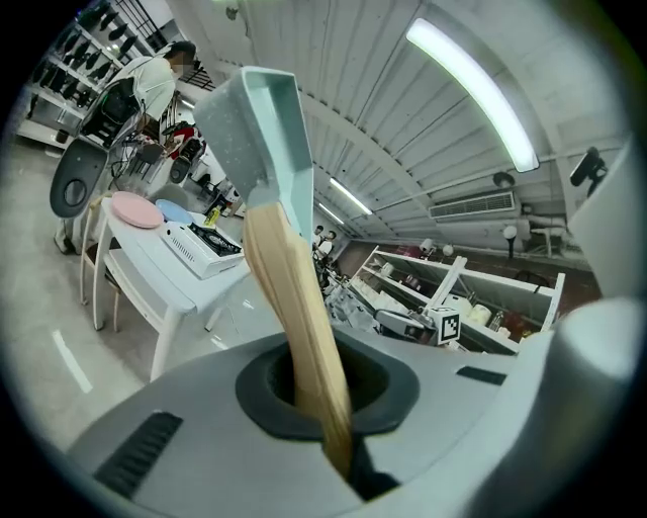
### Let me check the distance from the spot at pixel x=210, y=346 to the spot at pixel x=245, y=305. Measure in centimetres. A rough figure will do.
approx. 82 cm

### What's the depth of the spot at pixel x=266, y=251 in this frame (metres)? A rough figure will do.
approx. 0.08 m

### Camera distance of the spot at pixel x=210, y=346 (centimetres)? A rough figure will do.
approx. 99 cm

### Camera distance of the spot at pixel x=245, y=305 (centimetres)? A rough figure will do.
approx. 181 cm

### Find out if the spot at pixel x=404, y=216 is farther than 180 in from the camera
no

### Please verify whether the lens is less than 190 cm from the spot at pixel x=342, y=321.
no

